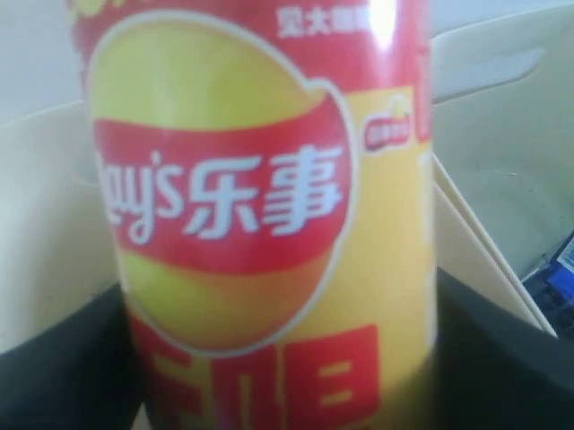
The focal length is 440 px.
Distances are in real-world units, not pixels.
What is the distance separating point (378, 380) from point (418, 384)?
0.034 feet

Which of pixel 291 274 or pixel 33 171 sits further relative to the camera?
pixel 33 171

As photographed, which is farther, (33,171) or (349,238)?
(33,171)

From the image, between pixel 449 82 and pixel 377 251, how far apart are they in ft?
0.623

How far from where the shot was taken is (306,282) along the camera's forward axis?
72mm

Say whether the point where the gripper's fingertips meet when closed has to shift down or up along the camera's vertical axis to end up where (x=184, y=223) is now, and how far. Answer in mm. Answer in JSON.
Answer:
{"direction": "up", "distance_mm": 27}

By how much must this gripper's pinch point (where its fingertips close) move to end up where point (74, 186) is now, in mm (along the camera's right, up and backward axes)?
(-93, 36, -74)

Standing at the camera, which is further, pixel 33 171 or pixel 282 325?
pixel 33 171

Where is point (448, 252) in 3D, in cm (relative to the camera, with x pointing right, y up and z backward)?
(5.9, -2.1, -16.1)

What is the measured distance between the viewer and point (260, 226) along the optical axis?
6.9 cm

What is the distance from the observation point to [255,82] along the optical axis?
65mm

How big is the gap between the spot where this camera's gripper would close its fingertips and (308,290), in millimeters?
51

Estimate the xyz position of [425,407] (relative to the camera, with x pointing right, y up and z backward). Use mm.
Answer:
(25, -37, -78)

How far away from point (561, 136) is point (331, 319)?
28.9 cm

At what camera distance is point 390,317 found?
78mm

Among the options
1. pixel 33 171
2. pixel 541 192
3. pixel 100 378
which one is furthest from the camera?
pixel 541 192

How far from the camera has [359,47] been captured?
6.8cm

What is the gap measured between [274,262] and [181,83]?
0.031 m

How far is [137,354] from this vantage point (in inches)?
2.85

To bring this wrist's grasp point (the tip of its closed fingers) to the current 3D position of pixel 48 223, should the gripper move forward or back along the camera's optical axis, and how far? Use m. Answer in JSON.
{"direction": "forward", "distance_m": 0.071}

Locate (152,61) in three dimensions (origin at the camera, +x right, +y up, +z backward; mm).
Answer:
(-20, 20, -66)

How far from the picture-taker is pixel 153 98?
0.222 ft

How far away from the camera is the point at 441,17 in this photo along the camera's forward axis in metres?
0.204

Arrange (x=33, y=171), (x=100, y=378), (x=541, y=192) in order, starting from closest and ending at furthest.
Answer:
(x=100, y=378), (x=33, y=171), (x=541, y=192)

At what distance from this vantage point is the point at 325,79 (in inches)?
2.65

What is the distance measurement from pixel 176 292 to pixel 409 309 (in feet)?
0.137
